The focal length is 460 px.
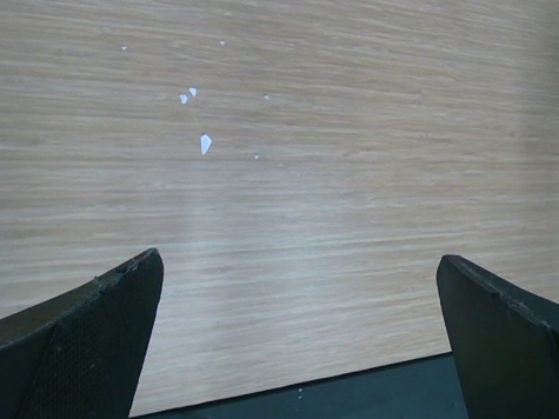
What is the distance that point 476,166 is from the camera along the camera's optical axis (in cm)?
50.7

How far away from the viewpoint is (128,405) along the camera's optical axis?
12.2cm

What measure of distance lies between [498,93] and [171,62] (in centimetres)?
36.9

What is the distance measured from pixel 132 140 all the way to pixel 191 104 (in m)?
0.057

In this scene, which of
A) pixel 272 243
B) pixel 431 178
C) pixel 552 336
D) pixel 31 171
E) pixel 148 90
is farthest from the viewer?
pixel 431 178

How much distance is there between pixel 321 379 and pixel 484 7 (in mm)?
446

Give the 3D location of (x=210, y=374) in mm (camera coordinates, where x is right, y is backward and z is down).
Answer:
(-59, -406, 143)

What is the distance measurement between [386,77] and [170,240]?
26.7cm

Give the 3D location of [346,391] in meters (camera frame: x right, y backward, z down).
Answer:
(0.066, -0.452, 0.178)

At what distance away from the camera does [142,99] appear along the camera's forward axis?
1.249 ft

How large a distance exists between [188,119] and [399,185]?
0.220m

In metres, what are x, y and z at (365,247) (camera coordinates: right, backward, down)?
(0.086, -0.458, 0.038)

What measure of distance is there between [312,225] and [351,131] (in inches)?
3.97

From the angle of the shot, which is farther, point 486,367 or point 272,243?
point 272,243

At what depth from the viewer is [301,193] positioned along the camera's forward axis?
1.419ft

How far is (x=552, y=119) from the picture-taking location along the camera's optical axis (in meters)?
0.552

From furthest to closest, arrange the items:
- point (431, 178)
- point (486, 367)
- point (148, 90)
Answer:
point (431, 178) > point (148, 90) > point (486, 367)

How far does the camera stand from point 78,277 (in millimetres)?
367

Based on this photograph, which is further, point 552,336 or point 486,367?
point 486,367

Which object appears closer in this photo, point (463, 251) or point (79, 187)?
point (79, 187)

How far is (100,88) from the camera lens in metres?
0.370

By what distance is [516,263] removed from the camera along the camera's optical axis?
0.533 meters

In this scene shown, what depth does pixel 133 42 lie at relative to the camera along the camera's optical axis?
377 mm
